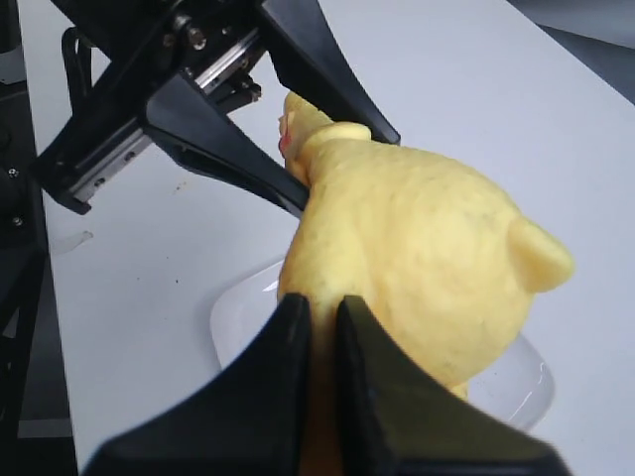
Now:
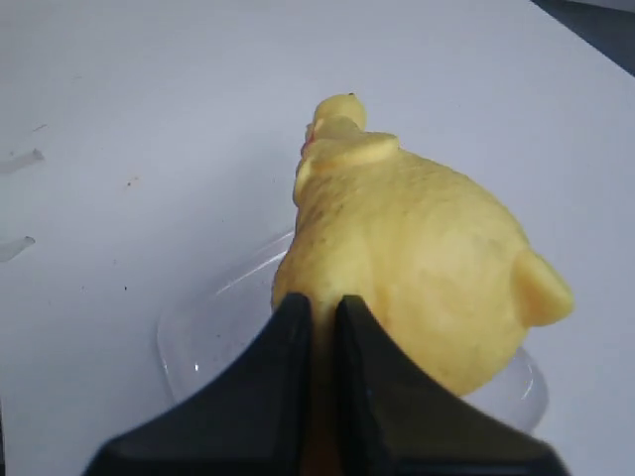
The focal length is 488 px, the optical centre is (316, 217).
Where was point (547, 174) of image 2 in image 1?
[560, 194]
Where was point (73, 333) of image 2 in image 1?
[131, 320]
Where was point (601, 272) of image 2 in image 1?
[607, 286]
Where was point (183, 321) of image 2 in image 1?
[231, 313]
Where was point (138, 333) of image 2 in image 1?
[189, 322]
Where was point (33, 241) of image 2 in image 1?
[91, 235]
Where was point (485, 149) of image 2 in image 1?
[504, 169]
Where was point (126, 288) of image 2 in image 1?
[177, 281]
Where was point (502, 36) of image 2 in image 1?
[521, 64]
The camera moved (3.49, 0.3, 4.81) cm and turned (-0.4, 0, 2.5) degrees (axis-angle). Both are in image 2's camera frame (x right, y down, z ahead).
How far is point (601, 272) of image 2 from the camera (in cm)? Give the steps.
In image 1: (607, 286)
Lens distortion: small
With the camera's turn undone = (607, 286) rotated by (0.4, 0, -2.5) degrees = (609, 270)
Shift in x = 609 − 601 = 8 px, too small to triangulate
Estimated depth ≈ 42.8 cm
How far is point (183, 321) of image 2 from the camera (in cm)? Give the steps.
In image 1: (231, 313)
Lens distortion: small
With the camera's turn undone = (231, 313) rotated by (0.4, 0, -2.5) degrees = (235, 313)
Shift in x = 235 − 183 = 52 px
Pixels from centre = 235 − 316 = -81 px
Depth = (focal length × move right − pixels from centre × move ahead) / shift = (488 × 3.49 − (-81) × 4.81) / 52 = (1703.12 − (-389.61)) / 52 = 2092.73 / 52 = 40.2 cm
